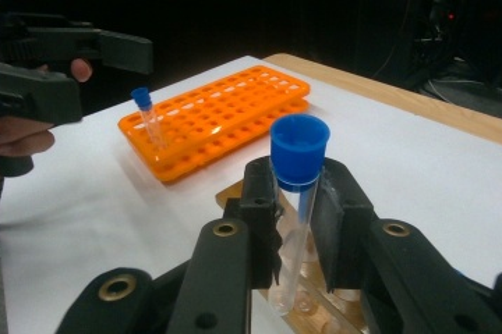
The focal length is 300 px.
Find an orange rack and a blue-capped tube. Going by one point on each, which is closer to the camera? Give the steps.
Orange rack: pixel (215, 117), depth ≈ 38.0 cm
Blue-capped tube: pixel (299, 131), depth ≈ 7.2 cm
Comparison: 7.2 < 38.0
Closer: blue-capped tube
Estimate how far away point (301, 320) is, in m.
0.210
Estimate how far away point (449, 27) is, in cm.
175.2
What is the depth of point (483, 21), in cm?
156.4
